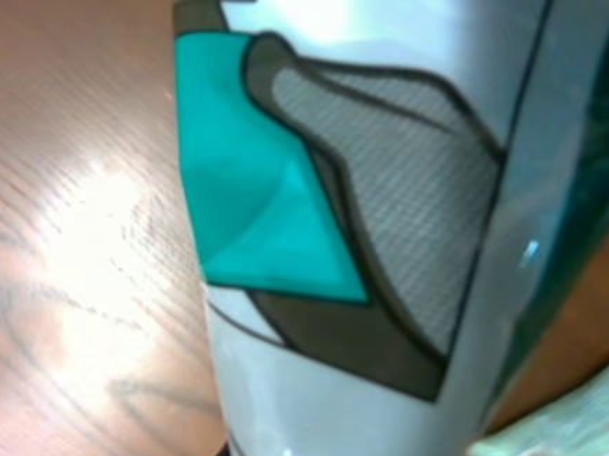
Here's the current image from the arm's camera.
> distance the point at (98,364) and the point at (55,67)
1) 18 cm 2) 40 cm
1) 18 cm
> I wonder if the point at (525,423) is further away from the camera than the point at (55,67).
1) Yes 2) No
1) Yes
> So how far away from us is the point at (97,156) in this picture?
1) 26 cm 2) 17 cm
1) 26 cm
